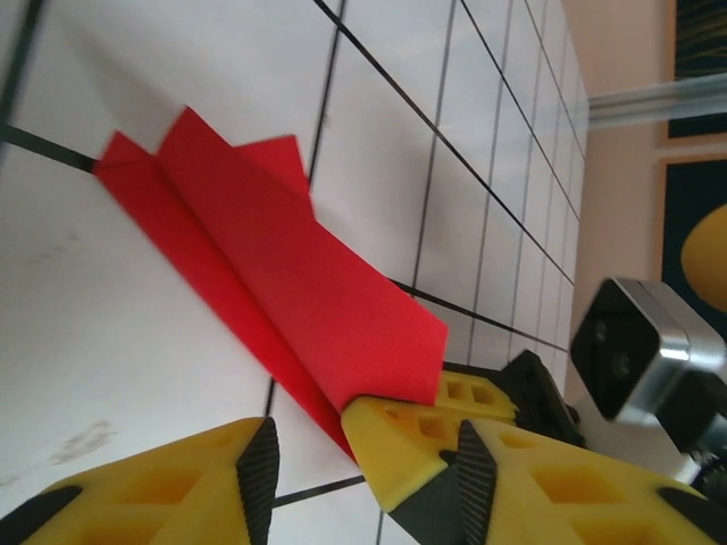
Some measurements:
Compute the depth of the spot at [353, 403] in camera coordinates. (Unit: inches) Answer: 6.5in
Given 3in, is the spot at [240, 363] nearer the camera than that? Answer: nope
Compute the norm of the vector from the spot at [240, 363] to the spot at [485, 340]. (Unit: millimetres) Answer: 253mm
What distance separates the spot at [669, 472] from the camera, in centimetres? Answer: 15.3cm
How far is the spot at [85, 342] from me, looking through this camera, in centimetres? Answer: 11.5cm
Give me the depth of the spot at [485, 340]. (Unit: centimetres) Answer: 36.4cm
